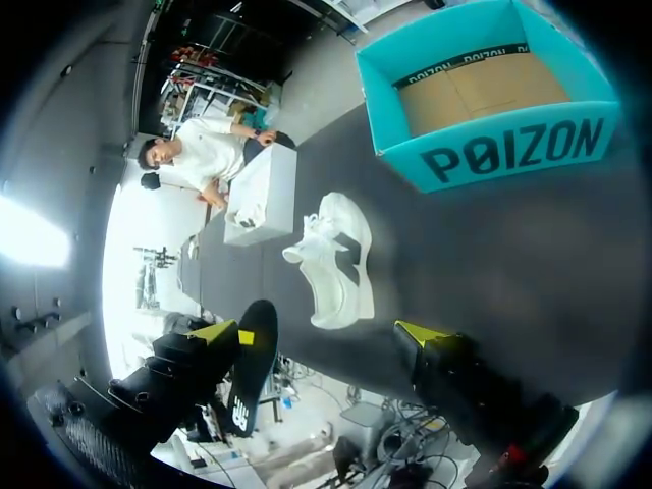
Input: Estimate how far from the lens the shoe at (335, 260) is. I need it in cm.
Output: around 38.4 cm
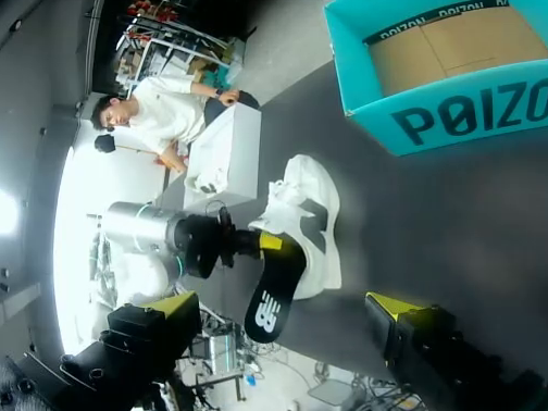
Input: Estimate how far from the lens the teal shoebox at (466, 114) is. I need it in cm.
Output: around 18.9 cm
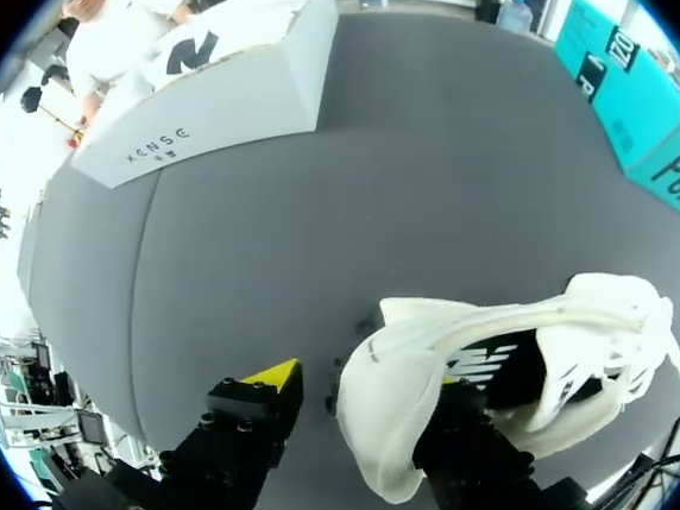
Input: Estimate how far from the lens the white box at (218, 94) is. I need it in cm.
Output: around 16.0 cm
